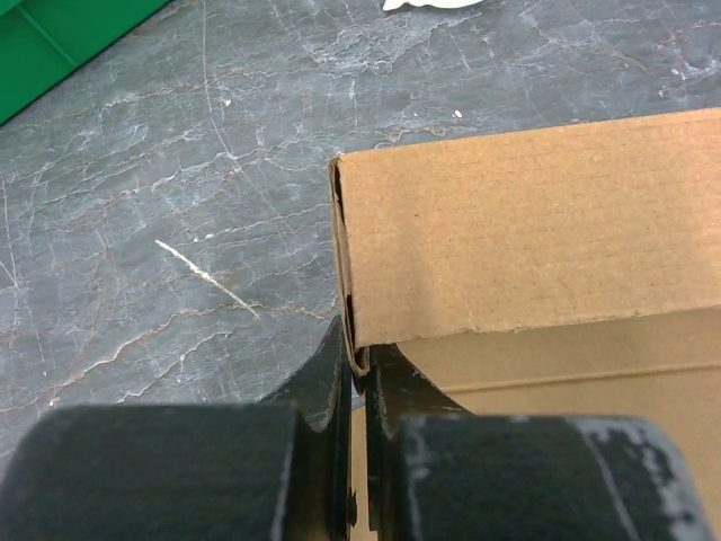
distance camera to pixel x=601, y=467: 0.03m.
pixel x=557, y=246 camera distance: 0.10m.
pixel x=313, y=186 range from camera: 0.22m.
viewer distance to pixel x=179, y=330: 0.21m.
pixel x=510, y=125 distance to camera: 0.22m.
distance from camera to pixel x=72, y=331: 0.21m.
